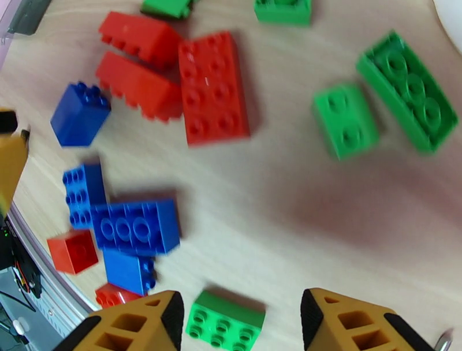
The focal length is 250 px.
to point at the blue lego at (x=82, y=111) how must the gripper move in left right and up down
1. 4 inches to the right / 3 inches down 2. 4 inches to the left / 3 inches down 3. 4 inches to the right / 3 inches up 4. 4 inches to the left / 3 inches up
Answer: 4.
hand lined up w/ the large green brick at (x=225, y=324) to within 0.9 inches?
1. No 2. Yes
Answer: 1.
How far is the smaller blue brick at (x=129, y=272) beyond where the jaws currently end, along the gripper axis (inches)? Round it.
Answer: 2 inches
How much reach is still needed along the approach axis to get level with the blue lego at (x=82, y=111)?
1. 3 inches 2. 5 inches
Answer: 1.
Tell me whether the smaller blue brick at (x=129, y=272) sits left of the fingers.
1. Yes 2. No
Answer: 1.
